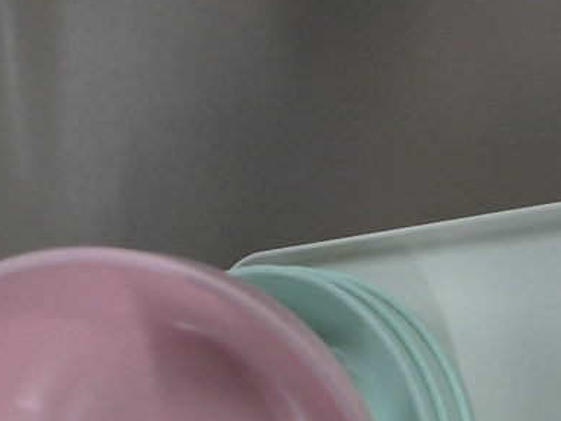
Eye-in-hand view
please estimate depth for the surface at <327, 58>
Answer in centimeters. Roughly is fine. It's roughly 35 centimeters from the lens.
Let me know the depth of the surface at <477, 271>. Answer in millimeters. Approximately 295 millimeters.
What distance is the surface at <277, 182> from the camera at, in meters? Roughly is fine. Around 0.36 meters.
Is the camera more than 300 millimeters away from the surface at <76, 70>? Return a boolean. true
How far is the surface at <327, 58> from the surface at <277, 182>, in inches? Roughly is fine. About 3 inches.
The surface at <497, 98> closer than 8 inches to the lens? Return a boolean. false
